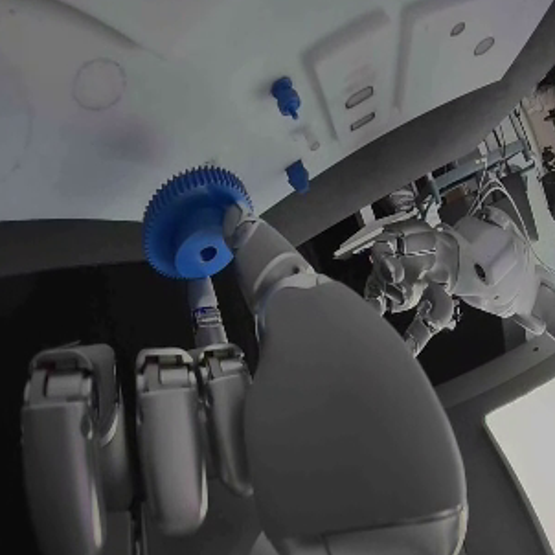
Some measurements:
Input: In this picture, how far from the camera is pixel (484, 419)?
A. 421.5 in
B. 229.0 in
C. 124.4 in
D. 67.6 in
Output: D
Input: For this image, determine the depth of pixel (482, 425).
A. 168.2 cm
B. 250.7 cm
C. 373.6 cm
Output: A
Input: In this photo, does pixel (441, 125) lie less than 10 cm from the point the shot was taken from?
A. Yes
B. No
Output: B
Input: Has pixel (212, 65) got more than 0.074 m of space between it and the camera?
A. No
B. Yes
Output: B
